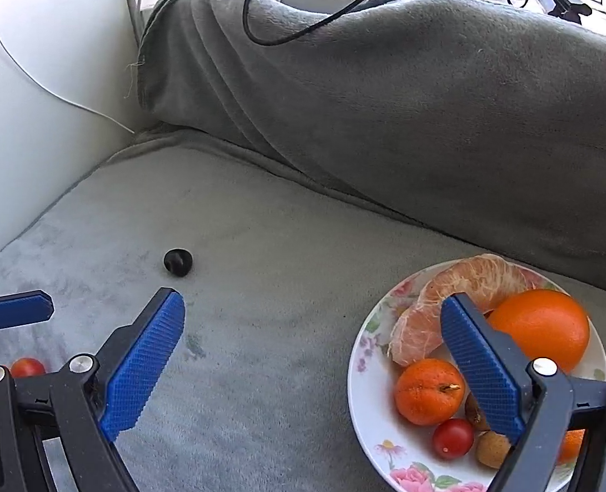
Depth of the spot at 110,369 from the viewer? Measure in cm.

7.3 cm

Between the spot at 326,367 and the spot at 139,330, what's closest to the camera?

the spot at 139,330

what's the real distance the cherry tomato at 454,437 to the mandarin at 427,391
Measure in cm.

3.4 cm

whats closer to the camera the spot at 289,247 or the mandarin at 427,391

the mandarin at 427,391

Could you check which is nearer to the camera, the spot at 91,0 or the cherry tomato at 454,437?

the cherry tomato at 454,437

Is the distance from the camera to the floral plate at 366,411 smaller than the distance from the camera to the spot at 537,257?

yep

please estimate depth for the spot at 310,427
Measure in cm.

19.3 cm

